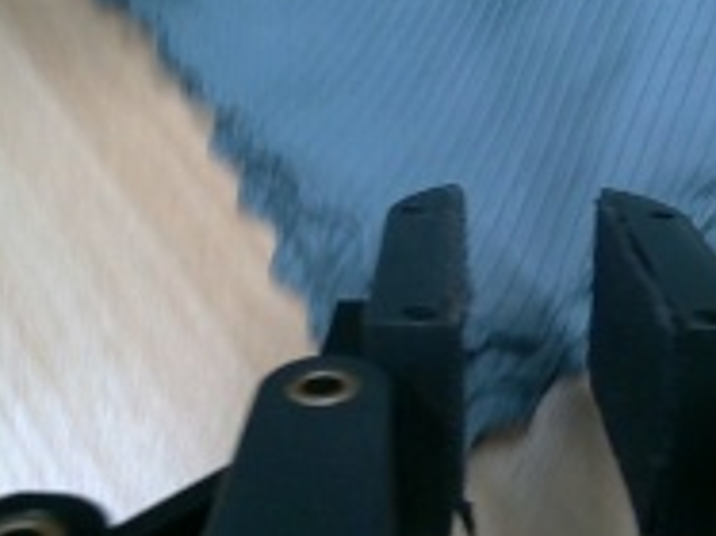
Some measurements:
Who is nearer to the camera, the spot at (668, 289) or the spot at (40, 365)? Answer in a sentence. Pretty sure it's the spot at (668, 289).
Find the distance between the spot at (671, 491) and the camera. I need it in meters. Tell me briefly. Somewhere near 0.069 metres.
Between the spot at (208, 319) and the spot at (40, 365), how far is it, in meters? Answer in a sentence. They're about 0.025 metres apart.
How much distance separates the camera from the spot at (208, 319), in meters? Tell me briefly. Maybe 0.128 metres.
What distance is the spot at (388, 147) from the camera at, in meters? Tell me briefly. About 0.138 metres.
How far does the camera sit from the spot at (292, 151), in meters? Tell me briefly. 0.141 metres.
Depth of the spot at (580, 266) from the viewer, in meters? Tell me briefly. 0.109 metres.
